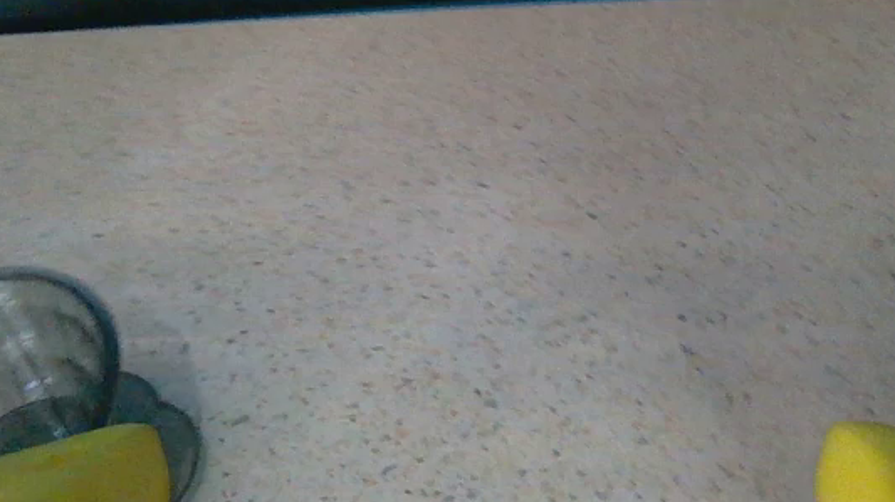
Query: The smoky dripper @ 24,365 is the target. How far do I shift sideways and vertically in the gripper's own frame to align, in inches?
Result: left: 6.4 in and down: 3.0 in
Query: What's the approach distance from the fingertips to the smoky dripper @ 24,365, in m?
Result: 0.112 m
